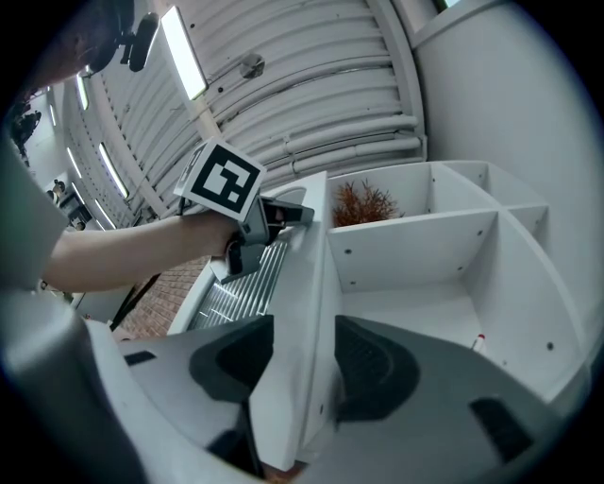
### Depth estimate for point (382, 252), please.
Point (382, 252) sits about 27.7 centimetres away.

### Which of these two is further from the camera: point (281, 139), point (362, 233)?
Point (281, 139), it's more distant.

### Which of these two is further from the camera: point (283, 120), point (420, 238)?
It's point (283, 120).

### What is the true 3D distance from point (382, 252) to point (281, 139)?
My estimate is 146.3 centimetres.

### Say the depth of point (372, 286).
It's about 36.6 centimetres away.

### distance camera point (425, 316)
27.4 centimetres, roughly.

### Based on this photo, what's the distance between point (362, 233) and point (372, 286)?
Looks like 19.6 centimetres.

